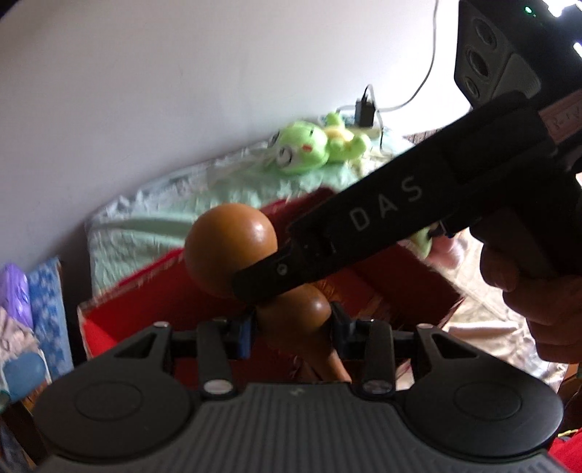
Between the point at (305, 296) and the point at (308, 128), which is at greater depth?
The point at (308, 128)
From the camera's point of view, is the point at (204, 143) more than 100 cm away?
No
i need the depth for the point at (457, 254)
33.2 cm
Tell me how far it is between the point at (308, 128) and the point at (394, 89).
47.4 cm
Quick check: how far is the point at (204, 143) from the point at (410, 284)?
51.6 cm
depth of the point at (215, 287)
14.1 cm
